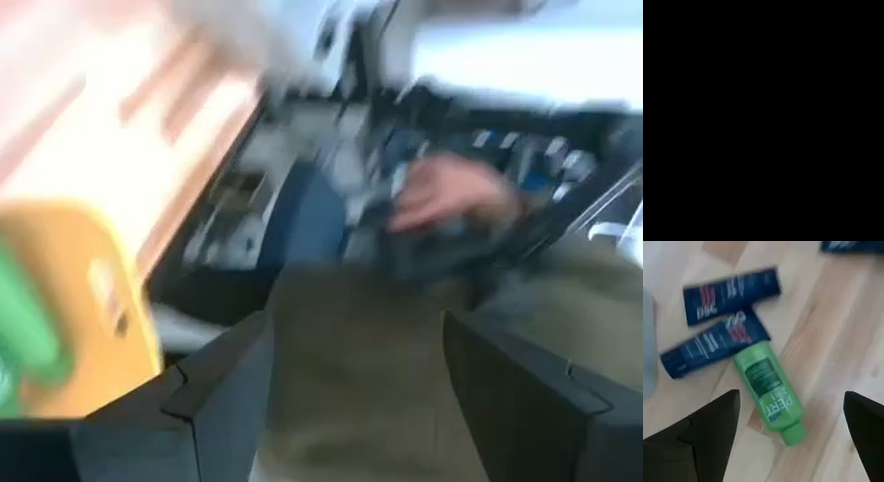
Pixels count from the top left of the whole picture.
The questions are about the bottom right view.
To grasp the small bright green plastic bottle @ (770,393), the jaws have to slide left.
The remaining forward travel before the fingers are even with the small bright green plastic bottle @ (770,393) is 7.4 centimeters.
